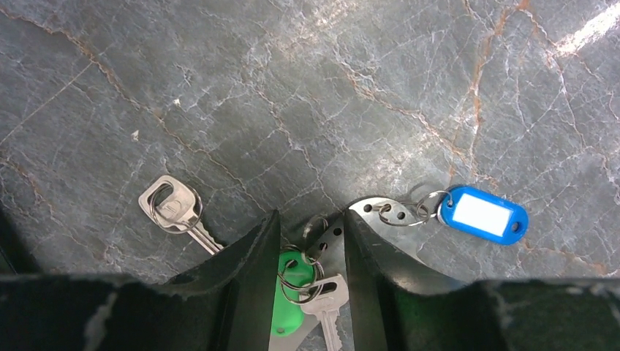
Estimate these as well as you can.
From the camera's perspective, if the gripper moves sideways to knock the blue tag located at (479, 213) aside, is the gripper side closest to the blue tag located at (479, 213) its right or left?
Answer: Right
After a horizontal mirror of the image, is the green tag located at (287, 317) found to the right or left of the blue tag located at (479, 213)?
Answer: Right
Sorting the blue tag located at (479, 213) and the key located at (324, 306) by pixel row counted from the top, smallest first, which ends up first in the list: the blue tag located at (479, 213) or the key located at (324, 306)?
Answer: The blue tag
